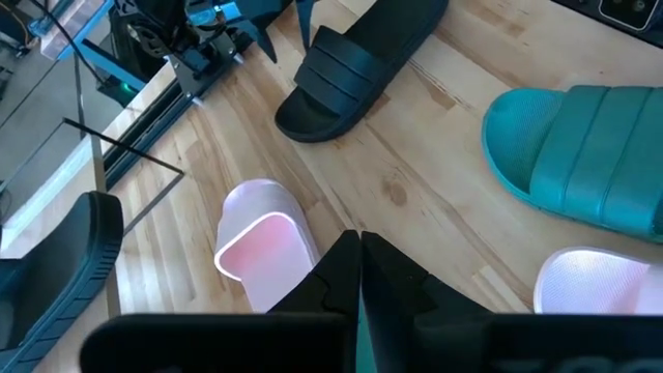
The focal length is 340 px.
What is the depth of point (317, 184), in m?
0.405
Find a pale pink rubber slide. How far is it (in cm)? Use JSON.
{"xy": [265, 257], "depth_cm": 35.9}
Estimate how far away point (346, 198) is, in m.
0.379
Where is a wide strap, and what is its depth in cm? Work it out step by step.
Position in the image: (597, 177)
Endpoints: (587, 220), (622, 87)
Apparent size = √((622 − 587)² + (220 − 87)²) = 138 px
Physical size ≈ 9.7 cm
Distance from the camera = focal length × physical size ÷ apparent size = 340 × 9.7 ÷ 138 = 23.9 cm
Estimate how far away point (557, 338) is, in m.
0.035
